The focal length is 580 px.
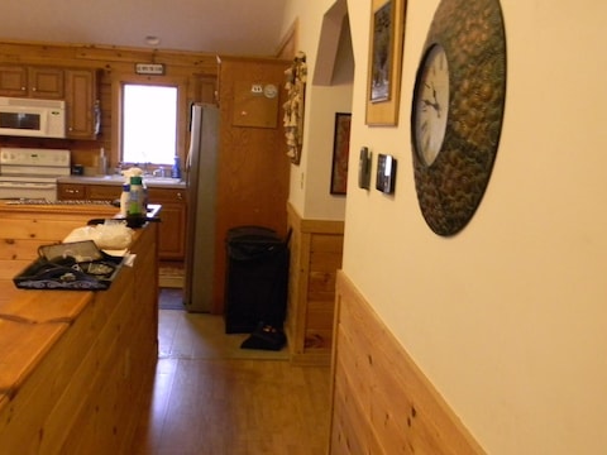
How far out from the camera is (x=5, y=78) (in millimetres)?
5707

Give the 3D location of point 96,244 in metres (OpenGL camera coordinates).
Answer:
(-0.75, -0.06, -2.09)

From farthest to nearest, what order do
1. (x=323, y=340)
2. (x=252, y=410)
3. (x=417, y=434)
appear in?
(x=323, y=340), (x=252, y=410), (x=417, y=434)

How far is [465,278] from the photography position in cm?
110

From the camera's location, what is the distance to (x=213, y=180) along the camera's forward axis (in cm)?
451

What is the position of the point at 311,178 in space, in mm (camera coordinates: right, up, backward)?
(50, 298, -3554)

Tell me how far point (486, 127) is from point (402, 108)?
21.6 inches

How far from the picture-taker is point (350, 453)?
6.56 feet

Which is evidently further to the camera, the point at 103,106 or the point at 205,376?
the point at 103,106

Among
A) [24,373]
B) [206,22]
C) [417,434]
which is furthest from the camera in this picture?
[206,22]

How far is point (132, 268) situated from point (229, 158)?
209 centimetres

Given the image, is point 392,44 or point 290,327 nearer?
point 392,44

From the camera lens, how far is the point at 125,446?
97.5 inches

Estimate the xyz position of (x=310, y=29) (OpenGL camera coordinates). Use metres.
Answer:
(0.04, 1.25, -3.68)

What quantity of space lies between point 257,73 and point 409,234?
122 inches

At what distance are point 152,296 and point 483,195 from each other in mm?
2704

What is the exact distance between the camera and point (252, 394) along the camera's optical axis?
10.7 ft

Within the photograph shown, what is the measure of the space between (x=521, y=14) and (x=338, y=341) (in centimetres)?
163

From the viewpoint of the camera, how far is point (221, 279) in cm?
454

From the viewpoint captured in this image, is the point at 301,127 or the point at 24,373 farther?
the point at 301,127

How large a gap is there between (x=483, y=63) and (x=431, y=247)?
0.42 m

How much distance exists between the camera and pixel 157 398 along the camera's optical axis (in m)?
3.13

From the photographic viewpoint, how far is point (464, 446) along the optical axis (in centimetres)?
105
